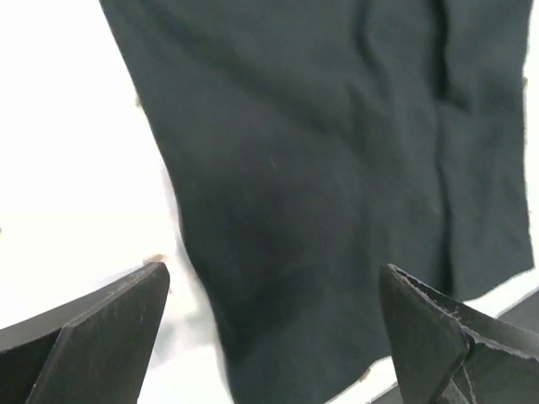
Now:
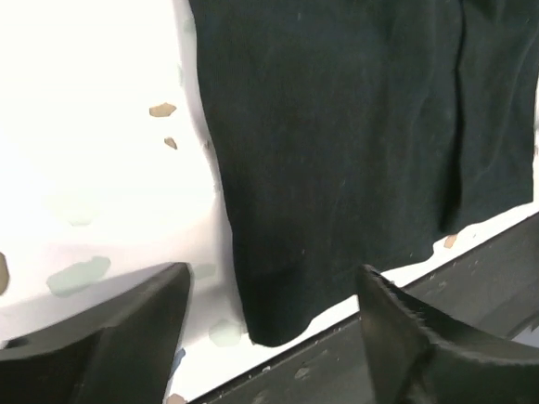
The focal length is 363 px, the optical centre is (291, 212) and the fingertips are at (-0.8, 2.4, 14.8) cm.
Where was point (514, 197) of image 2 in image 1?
[512, 268]
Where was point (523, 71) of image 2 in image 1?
[507, 152]
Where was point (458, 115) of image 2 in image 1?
[445, 207]
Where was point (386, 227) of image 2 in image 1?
[375, 325]
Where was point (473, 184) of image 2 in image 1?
[466, 266]
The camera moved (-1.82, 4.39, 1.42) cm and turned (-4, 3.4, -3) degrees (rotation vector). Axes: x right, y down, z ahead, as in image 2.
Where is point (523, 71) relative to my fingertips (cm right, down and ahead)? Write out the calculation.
Same point in image 1: (507, 152)
Lens distortion: small
Without the rotation = (507, 152) rotated by (4, -3.4, 3) degrees = (485, 139)
Parallax in y = 139 - 71 = 68 px
Pixels from centre = 139 - 212 = -73 px
Depth = (focal length * move down - pixels from centre * move ahead) / parallax = (363 * 4.39 - (-73) * 1.42) / 68 = (1593.57 - (-103.66)) / 68 = 1697.23 / 68 = 25.0 cm
Right of the camera ~ 16.3 cm
Down from the camera ~ -9.8 cm
From the fingertips = (right, down, depth) - fingertips = (16.3, -9.8, 25.0) - (-0.8, 2.4, 14.8) = (17.1, -12.2, 10.2) cm
Would closing now pinch that exact spot? no
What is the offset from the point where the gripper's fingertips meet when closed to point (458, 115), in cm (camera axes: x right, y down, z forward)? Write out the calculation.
Same point in image 1: (445, 207)
Lens distortion: small
Without the rotation = (445, 207) rotated by (4, -3.4, 3) degrees = (421, 189)
Parallax in y = 189 - 115 = 74 px
Pixels from centre = 189 - 212 = -23 px
Depth = (focal length * move down - pixels from centre * move ahead) / parallax = (363 * 4.39 - (-23) * 1.42) / 74 = (1593.57 - (-32.66)) / 74 = 1626.23 / 74 = 22.0 cm
Right of the camera = (x - centre x) * depth / focal length = (458 - 291) * 22.0 / 363 = 10.1 cm
Down from the camera = (y - centre y) * depth / focal length = (115 - 212) * 22.0 / 363 = -5.9 cm
From the fingertips = (right, down, depth) - fingertips = (10.1, -5.9, 22.0) - (-0.8, 2.4, 14.8) = (10.9, -8.3, 7.2) cm
Would closing now pinch that exact spot? no
